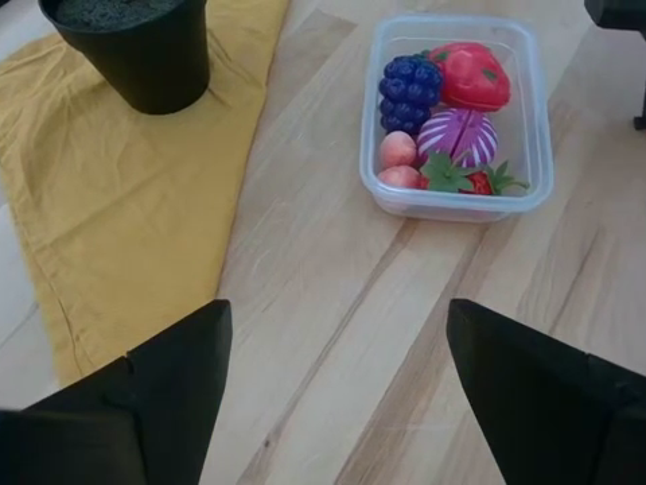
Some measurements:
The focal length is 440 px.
Pick the nearer of the spot at pixel (206, 427) and the spot at pixel (11, 124). Return JSON.
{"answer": "spot at pixel (206, 427)"}
depth from camera for the spot at pixel (90, 306)
(Unit: mm) Return JSON.
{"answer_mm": 291}
Estimate depth: the spot at pixel (250, 222). (Unit: mm) Return JSON.
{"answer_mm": 325}
Between the spot at pixel (166, 105) and the spot at pixel (250, 222), what's the distance in mm? Return JSON.
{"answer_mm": 134}
Please report the distance between the lens and the spot at pixel (210, 179). (Unit: mm) Return JSON.
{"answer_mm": 338}
What's the distance from my viewpoint to the spot at pixel (166, 105) in mm? Return JSON.
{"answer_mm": 363}
Has the spot at pixel (19, 290) got more than 600 millimeters of space between it and the camera? Return JSON.
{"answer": false}
How far off is the spot at pixel (90, 306) from the spot at pixel (210, 179) in mm? Return JSON.
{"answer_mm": 126}
